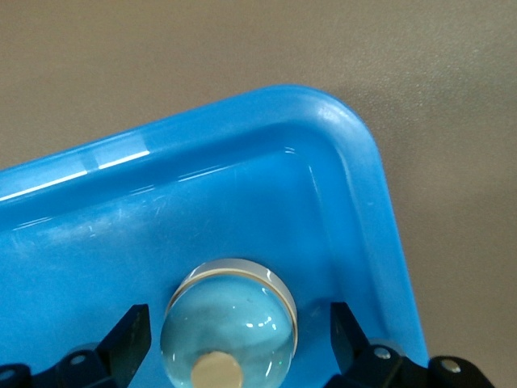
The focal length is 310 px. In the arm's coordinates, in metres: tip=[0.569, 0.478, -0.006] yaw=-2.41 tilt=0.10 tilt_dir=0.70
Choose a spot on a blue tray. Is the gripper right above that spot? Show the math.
Blue tray: pixel (266, 175)
Going straight down, the gripper lands at: (239, 309)
Offset right in the image: about 0.015 m
Offset up in the image: about 0.070 m
Image right, in the arm's axes = (cos(yaw), sin(yaw)) = (cos(-2.41), sin(-2.41)) = (-0.744, -0.668)
Image up, in the arm's axes = (-sin(yaw), cos(yaw)) = (0.668, -0.744)
Move = offset right * image right + offset up * image up = 0.015 * (-0.744, -0.668) + 0.070 * (0.668, -0.744) = (0.036, -0.062) m
New position = tip + move = (0.569, 0.478) + (0.036, -0.062) = (0.605, 0.416) m
Length of the move = sqrt(0.036^2 + (-0.062)^2) = 0.072 m
Lined up (within 0.02 m)? 0.072 >= 0.02, so no
